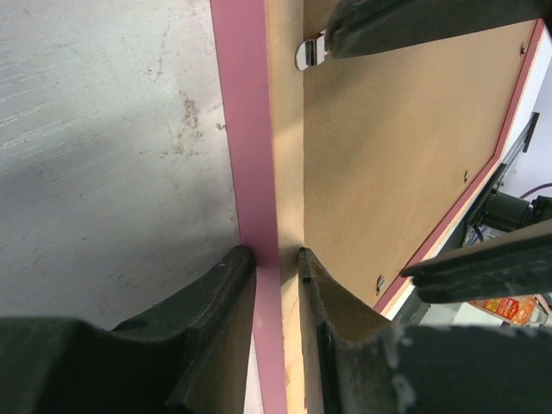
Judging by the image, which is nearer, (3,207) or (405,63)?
(3,207)

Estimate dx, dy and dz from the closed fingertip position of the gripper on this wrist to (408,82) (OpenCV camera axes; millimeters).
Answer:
(71, -84, 45)

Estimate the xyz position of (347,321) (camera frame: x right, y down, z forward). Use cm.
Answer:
(1.5, 2.3, 7.6)

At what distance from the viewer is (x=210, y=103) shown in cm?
11.3

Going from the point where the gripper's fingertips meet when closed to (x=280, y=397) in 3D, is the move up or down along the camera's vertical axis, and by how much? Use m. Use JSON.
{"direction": "down", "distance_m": 0.082}

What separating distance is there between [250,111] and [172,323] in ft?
0.212

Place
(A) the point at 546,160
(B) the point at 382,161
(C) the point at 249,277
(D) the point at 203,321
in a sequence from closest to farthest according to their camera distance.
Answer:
(D) the point at 203,321
(C) the point at 249,277
(B) the point at 382,161
(A) the point at 546,160

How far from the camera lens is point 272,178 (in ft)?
0.390

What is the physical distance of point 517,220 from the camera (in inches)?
22.55

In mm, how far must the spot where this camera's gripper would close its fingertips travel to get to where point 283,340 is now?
44

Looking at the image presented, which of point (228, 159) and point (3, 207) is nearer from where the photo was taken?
point (3, 207)

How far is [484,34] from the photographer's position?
10.75 inches

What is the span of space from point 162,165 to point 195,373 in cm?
6.4

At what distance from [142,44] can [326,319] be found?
0.077m

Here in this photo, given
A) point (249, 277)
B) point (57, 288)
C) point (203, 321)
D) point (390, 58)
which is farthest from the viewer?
point (390, 58)

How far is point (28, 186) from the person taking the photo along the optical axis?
84mm

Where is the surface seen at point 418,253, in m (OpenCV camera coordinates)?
(0.136, 0.044, 0.352)

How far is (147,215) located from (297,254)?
5.4cm

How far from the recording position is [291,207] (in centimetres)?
13.1

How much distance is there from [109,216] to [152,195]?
1.3 cm

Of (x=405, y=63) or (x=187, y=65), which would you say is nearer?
(x=187, y=65)

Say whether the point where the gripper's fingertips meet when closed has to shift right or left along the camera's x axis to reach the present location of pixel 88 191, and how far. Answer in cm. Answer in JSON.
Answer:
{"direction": "left", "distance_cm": 4.6}

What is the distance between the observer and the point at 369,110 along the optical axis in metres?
0.171

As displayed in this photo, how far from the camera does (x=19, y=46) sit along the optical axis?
0.073m

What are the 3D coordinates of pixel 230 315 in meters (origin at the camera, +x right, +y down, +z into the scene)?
(-0.011, 0.027, 0.093)

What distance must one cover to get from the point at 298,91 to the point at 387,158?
11.1 centimetres

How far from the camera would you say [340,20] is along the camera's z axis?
0.275 ft
